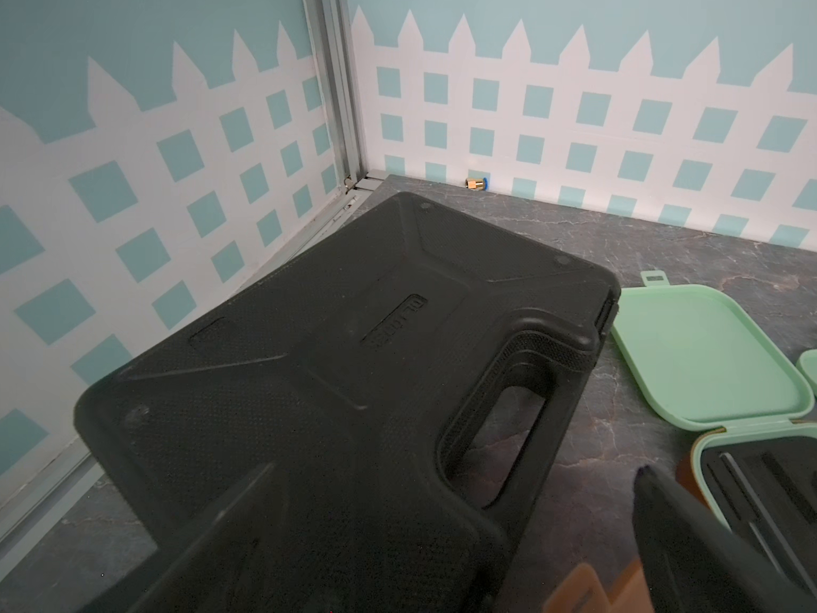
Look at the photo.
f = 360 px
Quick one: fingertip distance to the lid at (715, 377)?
I'd put it at 0.213 m.
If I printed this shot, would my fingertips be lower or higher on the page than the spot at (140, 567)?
In the shot, the fingertips appear higher than the spot at (140, 567).
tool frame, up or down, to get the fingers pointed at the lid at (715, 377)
It's down.
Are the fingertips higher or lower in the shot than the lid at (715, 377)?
The fingertips are lower in the shot.
